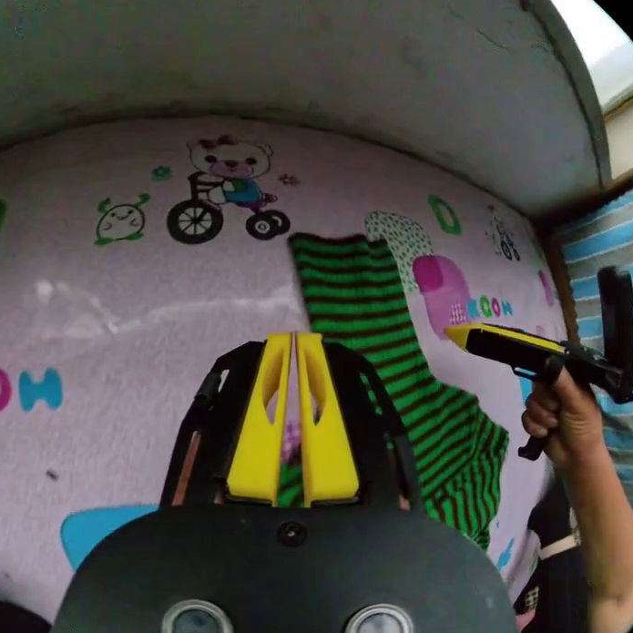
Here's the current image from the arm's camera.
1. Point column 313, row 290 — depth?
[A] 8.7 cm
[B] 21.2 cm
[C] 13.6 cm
[B]
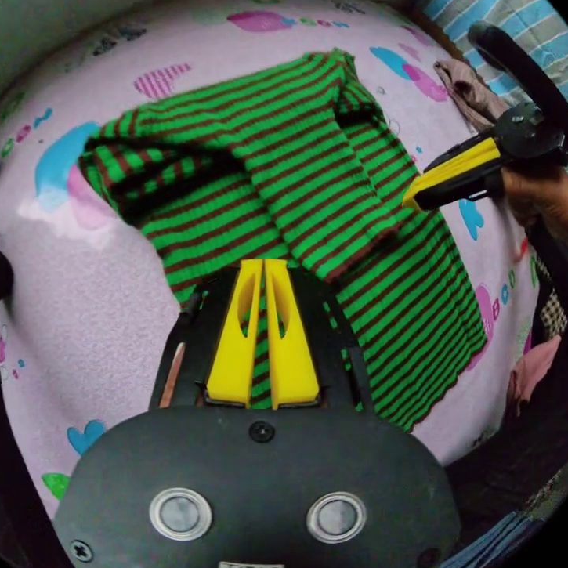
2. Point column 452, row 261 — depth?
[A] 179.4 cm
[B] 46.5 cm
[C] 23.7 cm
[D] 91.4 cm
[C]
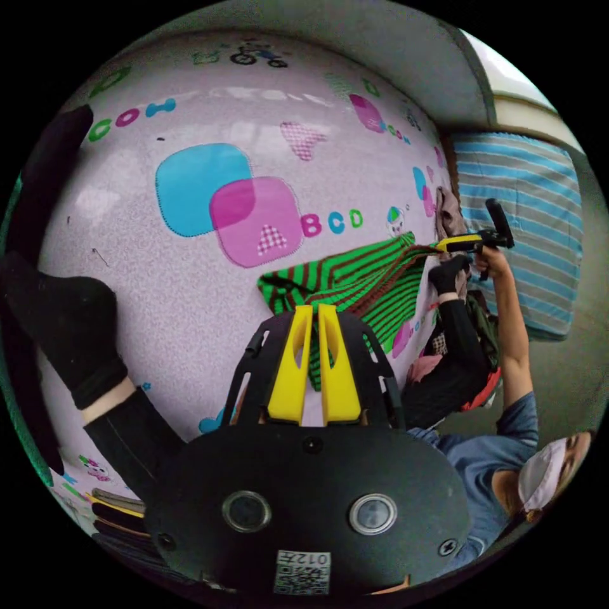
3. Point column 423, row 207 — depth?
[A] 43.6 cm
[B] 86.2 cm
[A]
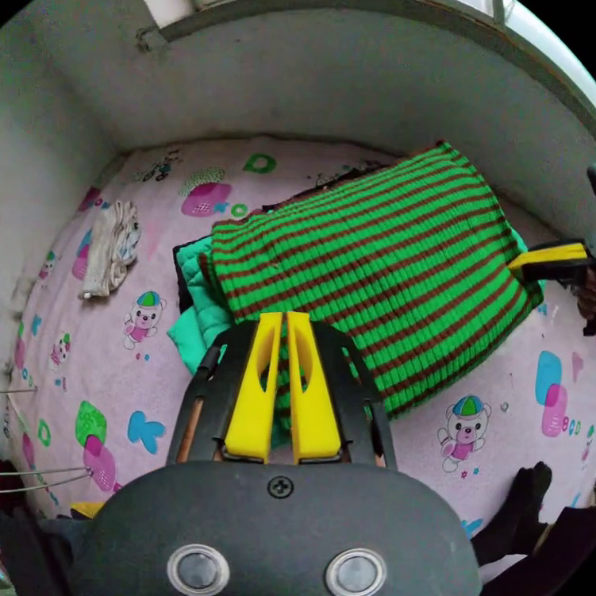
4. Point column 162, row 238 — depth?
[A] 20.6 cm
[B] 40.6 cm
[B]
